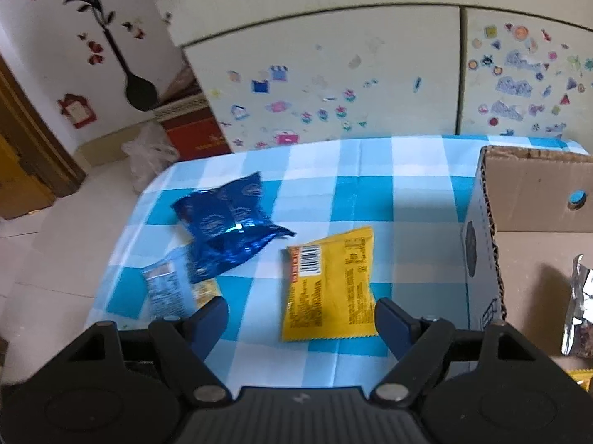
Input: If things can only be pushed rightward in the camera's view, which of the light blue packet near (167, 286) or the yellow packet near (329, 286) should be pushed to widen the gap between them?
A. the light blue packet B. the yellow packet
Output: B
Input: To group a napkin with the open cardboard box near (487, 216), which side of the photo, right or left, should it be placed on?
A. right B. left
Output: A
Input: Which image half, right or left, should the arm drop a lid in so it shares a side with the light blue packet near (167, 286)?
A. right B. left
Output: B
